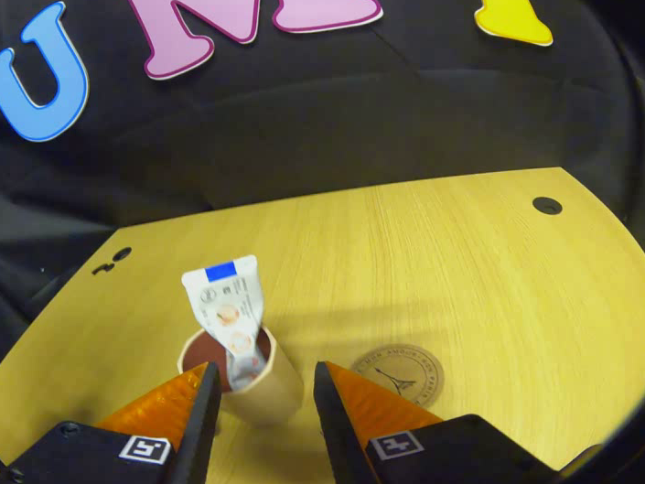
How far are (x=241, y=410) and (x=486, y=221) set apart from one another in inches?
15.59

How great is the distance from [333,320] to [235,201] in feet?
1.244

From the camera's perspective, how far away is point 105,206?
1.749 feet

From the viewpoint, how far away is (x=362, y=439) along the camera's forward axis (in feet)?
0.247

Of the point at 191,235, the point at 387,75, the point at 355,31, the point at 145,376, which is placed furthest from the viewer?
the point at 191,235

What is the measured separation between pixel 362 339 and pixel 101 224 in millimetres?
659

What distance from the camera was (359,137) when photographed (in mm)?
461

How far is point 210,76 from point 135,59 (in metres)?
0.133

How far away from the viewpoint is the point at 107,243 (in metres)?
0.600

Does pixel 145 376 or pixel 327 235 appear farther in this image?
pixel 327 235

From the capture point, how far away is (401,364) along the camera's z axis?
0.798 ft

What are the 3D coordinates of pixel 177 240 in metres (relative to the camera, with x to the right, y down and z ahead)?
(-0.287, -0.004, 0.535)

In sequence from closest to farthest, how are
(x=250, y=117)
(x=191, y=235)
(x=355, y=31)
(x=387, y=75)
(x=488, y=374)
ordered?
(x=488, y=374), (x=355, y=31), (x=387, y=75), (x=250, y=117), (x=191, y=235)

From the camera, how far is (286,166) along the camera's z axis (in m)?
0.509

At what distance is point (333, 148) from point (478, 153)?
0.906ft

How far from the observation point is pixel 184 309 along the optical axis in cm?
36.5

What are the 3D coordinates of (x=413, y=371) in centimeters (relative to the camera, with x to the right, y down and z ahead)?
(8.7, 13.0, 23.3)

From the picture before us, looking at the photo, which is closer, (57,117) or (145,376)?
(145,376)

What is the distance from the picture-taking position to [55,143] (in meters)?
0.384

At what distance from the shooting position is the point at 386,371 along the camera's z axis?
0.791 ft

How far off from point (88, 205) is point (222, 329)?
607 millimetres

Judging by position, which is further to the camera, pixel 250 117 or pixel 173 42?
pixel 250 117

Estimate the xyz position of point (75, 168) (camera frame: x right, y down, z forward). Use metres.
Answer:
(-0.519, -0.185, 0.445)
